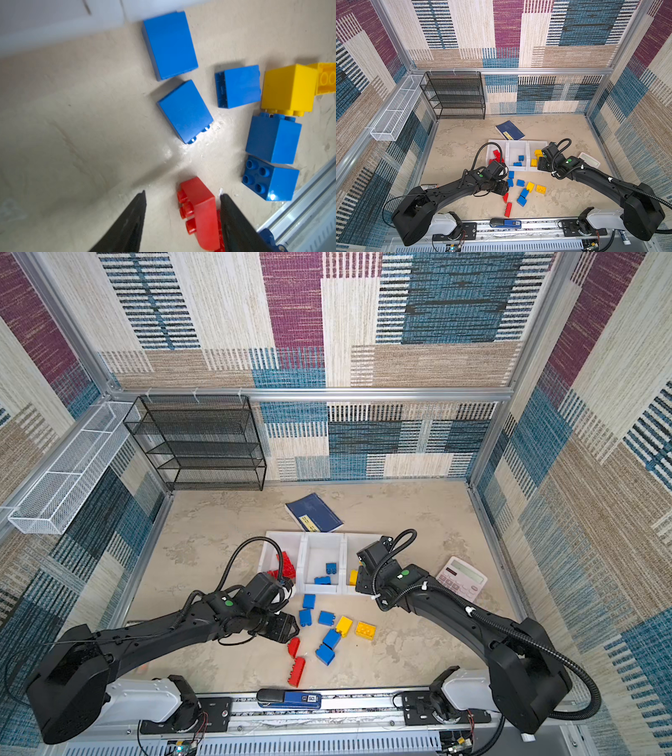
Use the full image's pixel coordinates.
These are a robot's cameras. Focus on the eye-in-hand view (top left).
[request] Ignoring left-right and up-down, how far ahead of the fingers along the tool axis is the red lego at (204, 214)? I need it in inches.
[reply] Roughly 0.3 inches
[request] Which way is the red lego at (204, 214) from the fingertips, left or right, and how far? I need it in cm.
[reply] Right by 1.6 centimetres
